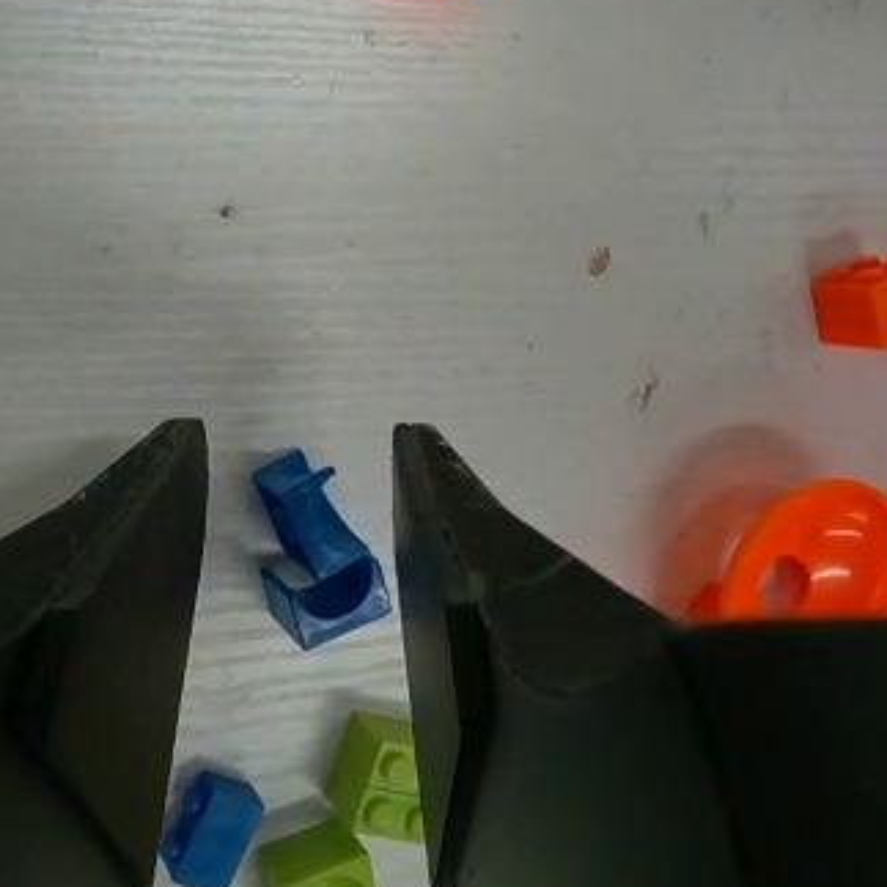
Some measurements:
From the camera's view, can you rule out the green brick at (369, 792) being to the right of the small blue brick at (204, 847)? Format: JSON
=> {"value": "no"}
Should a gripper that must stay clear of the green brick at (369, 792) avoid moving right from the small blue brick at (204, 847), as seen by the camera? Format: JSON
=> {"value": "yes"}
